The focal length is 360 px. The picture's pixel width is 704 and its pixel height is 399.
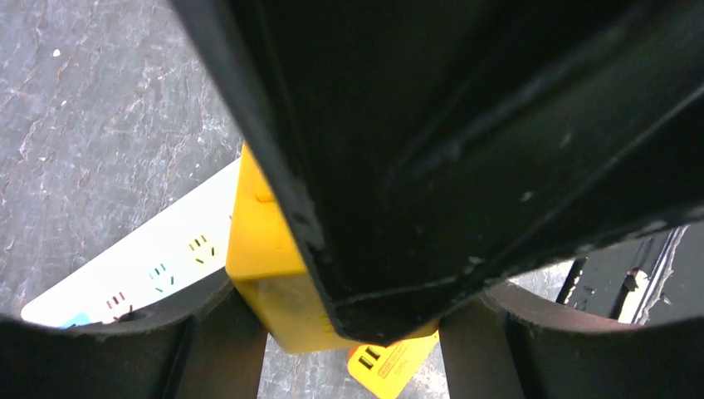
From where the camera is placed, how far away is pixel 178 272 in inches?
12.00

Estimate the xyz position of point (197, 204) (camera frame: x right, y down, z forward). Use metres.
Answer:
(-0.140, 0.003, 0.312)

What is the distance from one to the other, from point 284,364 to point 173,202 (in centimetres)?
18.4

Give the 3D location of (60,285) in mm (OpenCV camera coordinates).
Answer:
(-254, 72, 304)

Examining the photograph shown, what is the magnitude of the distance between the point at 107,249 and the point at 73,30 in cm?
23.2

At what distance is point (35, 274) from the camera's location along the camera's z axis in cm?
33.5

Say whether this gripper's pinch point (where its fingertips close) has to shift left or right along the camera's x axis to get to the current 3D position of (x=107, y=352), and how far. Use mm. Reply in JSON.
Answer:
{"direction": "left", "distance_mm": 31}

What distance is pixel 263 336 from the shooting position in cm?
12.1

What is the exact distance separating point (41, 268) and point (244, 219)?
14.39 inches

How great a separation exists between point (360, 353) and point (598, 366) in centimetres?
26.5

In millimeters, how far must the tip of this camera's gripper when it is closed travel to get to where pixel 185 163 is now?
265

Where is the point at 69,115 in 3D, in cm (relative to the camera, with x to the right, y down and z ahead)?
(-28.9, -8.5, 35.6)

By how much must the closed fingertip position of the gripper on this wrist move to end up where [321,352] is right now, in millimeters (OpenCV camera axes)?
(-31, 119, 175)

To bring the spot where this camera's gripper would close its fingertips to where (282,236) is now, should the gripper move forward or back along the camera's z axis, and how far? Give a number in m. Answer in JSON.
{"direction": "back", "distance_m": 0.058}

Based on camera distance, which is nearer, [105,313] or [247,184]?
[247,184]

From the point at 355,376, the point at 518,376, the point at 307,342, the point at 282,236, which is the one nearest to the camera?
the point at 518,376

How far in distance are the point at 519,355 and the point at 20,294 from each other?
44.0 cm

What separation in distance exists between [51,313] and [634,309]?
51.3 cm

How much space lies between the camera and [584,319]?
69 millimetres

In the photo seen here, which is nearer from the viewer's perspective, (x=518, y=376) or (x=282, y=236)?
(x=518, y=376)

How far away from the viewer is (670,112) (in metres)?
0.035

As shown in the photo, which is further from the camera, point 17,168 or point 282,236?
point 17,168

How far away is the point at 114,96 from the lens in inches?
14.10

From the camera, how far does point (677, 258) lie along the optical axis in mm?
330

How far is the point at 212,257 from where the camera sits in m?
0.306

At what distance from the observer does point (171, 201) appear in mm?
344

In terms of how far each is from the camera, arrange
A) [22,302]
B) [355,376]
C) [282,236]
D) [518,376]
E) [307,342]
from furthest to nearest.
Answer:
1. [22,302]
2. [355,376]
3. [307,342]
4. [282,236]
5. [518,376]
